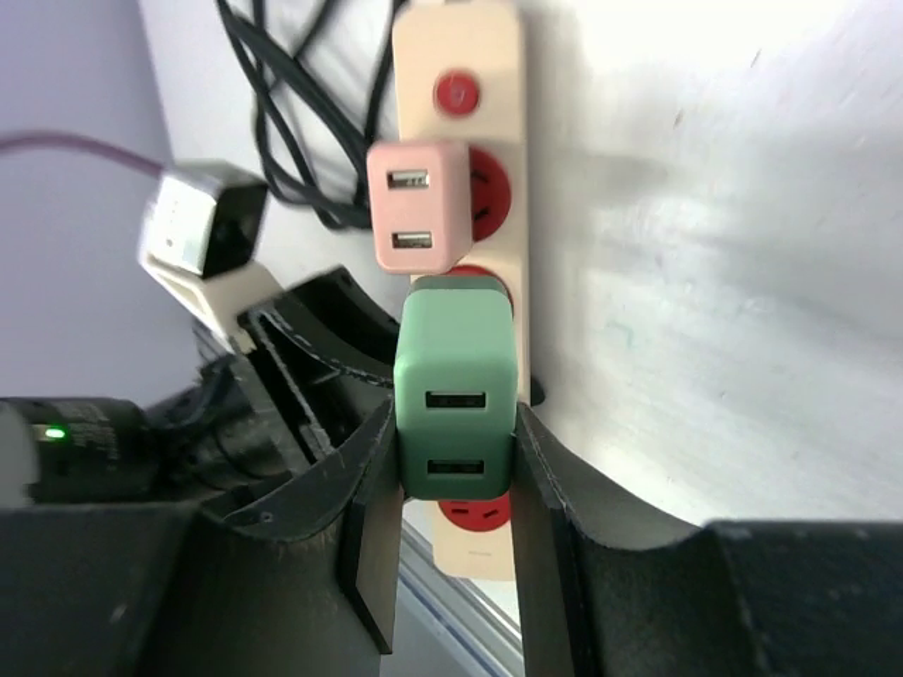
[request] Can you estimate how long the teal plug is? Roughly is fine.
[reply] 54 millimeters
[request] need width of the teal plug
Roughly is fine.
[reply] 26 millimeters
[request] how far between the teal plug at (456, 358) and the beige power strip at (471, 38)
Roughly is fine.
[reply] 128 millimeters
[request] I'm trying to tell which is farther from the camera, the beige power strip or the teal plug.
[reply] The beige power strip
